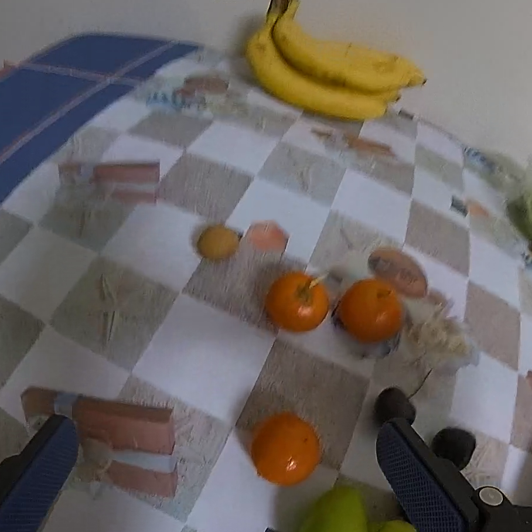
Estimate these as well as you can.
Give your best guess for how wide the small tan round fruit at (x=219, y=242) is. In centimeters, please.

around 2.5 cm

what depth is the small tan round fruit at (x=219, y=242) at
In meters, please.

around 0.225 m

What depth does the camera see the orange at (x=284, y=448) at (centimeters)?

around 16.1 cm

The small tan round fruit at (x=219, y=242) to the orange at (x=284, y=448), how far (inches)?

around 5.1 in

